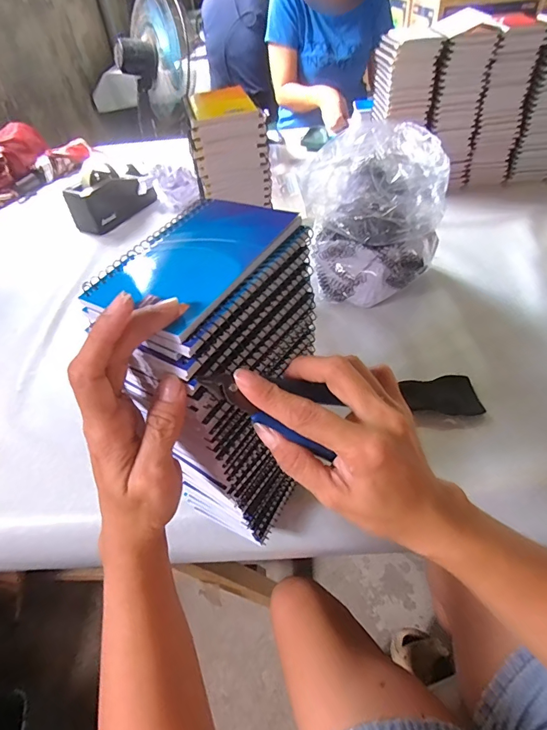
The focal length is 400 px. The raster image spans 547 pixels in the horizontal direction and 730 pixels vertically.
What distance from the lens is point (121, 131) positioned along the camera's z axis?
7.383ft

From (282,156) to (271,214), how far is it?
0.952 meters

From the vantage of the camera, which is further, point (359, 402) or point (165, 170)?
point (165, 170)

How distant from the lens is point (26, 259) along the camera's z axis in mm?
831

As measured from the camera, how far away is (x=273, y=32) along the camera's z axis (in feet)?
3.924

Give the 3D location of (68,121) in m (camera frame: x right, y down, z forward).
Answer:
(-0.939, -1.116, 1.853)

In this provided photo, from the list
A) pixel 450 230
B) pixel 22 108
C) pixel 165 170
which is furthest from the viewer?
pixel 22 108

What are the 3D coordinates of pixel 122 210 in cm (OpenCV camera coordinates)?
(-33.5, -34.1, 89.5)

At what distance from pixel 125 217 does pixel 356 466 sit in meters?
0.875

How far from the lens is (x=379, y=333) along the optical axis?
0.614m

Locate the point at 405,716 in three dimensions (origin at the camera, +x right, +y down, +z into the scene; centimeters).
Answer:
(14.0, 37.2, 42.8)

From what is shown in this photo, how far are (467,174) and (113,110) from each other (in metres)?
2.001

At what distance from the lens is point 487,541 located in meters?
0.241

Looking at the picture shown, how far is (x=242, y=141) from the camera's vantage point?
503 millimetres

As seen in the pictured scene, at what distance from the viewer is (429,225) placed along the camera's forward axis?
20.36 inches

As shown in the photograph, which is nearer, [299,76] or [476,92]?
[476,92]

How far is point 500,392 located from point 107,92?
2382 millimetres

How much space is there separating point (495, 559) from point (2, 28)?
2.120m

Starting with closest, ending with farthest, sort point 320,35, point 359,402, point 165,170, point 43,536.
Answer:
1. point 359,402
2. point 43,536
3. point 165,170
4. point 320,35

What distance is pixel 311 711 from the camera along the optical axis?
45.2cm

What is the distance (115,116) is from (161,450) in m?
2.567

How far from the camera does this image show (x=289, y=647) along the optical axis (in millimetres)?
508

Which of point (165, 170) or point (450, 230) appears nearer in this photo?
point (450, 230)
